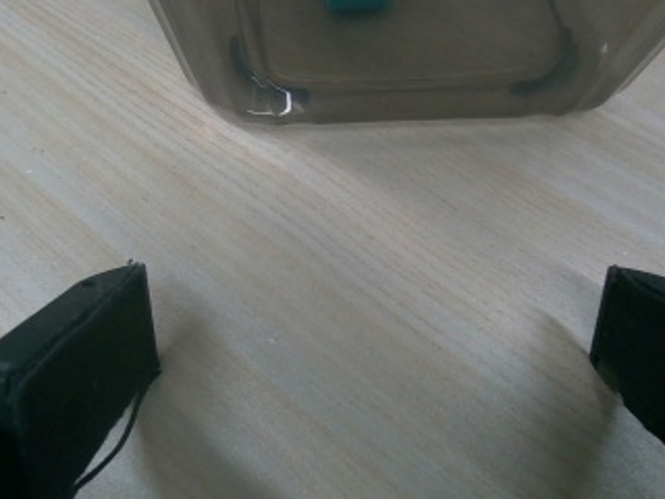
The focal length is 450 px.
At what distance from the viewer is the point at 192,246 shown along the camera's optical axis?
4.36 inches

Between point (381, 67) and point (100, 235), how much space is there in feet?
0.30

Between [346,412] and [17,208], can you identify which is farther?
[17,208]

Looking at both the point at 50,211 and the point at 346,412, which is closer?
the point at 346,412

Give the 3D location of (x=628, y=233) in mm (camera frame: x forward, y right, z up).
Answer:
(112, 74, 4)

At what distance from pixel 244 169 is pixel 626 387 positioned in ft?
0.32

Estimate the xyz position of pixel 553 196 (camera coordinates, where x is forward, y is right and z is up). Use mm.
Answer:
(117, 57, 14)

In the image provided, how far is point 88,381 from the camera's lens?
0.214 feet

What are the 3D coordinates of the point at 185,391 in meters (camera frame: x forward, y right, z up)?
(0.096, -0.031, -0.030)

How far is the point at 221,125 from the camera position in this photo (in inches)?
5.01

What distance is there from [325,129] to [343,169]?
14 mm

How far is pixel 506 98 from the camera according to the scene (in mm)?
129

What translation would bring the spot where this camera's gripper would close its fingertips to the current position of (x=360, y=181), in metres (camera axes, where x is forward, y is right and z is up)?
(0.007, -0.001, 0.024)

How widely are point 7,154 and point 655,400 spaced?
15.8 cm

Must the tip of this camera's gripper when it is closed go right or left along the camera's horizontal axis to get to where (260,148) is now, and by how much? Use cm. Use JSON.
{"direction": "left", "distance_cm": 2.8}

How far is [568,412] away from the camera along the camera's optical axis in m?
0.09

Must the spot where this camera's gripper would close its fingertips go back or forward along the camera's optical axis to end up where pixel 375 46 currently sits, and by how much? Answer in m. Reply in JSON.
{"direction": "forward", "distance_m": 0.026}

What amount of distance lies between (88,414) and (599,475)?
0.306 ft

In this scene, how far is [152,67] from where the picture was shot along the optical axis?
13.8 centimetres

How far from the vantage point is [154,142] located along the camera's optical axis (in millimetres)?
125

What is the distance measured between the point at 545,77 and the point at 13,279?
15.3 cm

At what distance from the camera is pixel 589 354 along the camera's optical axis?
0.324 feet

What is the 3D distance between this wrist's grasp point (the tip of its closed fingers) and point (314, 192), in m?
0.03

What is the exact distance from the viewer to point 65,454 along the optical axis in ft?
0.20

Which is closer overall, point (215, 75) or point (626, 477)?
point (626, 477)
